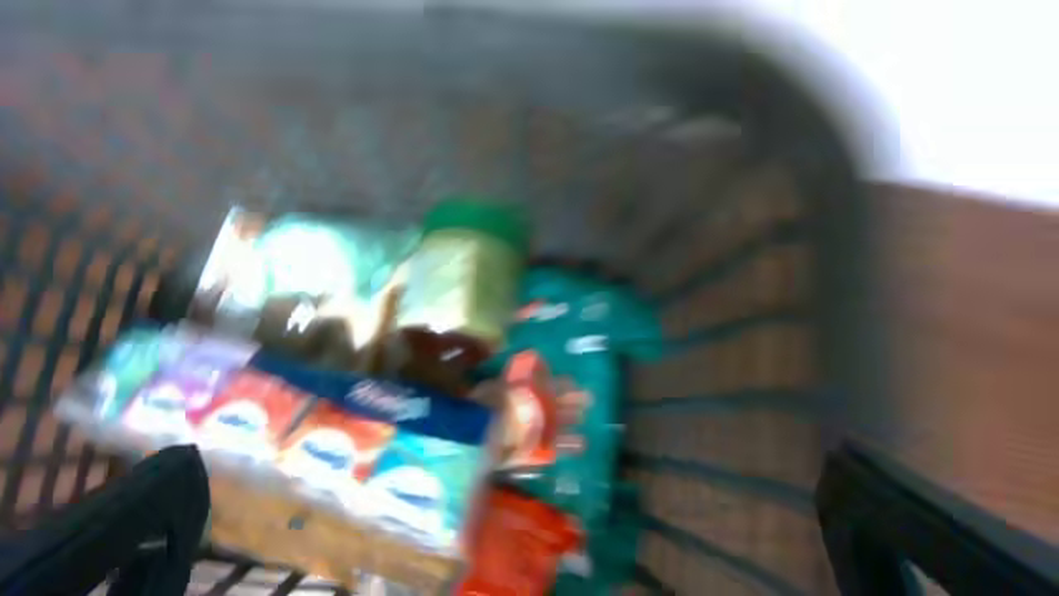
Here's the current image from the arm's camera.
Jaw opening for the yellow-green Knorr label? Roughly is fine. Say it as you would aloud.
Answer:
six centimetres
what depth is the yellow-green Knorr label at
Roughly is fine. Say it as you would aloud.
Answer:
thirty centimetres
